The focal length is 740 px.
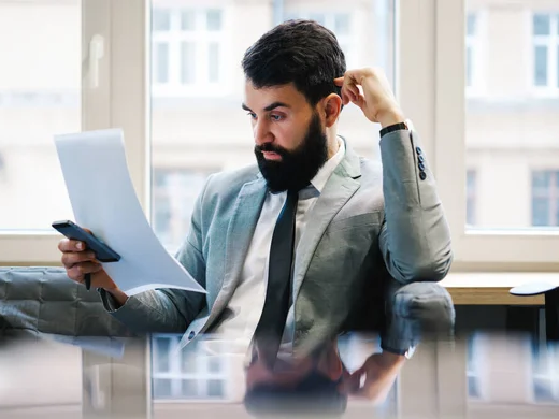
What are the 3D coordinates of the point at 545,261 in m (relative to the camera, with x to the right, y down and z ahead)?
(0.87, 0.17, 2.43)

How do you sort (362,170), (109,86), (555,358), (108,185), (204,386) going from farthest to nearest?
(109,86) → (362,170) → (108,185) → (555,358) → (204,386)

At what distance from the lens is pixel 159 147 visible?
2.49m

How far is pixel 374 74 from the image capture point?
1.62m

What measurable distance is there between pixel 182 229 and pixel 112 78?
21.9 inches

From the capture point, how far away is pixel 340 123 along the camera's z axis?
253cm

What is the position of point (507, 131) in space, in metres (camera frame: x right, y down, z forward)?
(0.77, -0.26, 2.50)

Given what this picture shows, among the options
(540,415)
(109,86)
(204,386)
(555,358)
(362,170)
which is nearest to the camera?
(540,415)

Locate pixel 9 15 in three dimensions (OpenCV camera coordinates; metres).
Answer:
(-0.90, -0.65, 2.45)

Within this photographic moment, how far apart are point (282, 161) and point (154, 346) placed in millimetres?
777

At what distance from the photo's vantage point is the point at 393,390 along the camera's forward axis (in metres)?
0.61

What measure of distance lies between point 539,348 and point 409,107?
1.64m

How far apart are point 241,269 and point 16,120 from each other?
1.24m

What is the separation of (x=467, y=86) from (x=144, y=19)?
3.57ft

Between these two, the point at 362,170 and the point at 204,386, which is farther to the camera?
the point at 362,170

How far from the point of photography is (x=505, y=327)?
91.2 inches

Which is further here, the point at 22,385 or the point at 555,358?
the point at 555,358

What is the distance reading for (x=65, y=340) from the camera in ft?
3.15

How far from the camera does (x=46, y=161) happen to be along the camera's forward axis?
2491mm

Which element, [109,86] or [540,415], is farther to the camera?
[109,86]

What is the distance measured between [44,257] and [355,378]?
74.8 inches

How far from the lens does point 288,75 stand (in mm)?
1605

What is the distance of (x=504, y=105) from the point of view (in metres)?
2.50
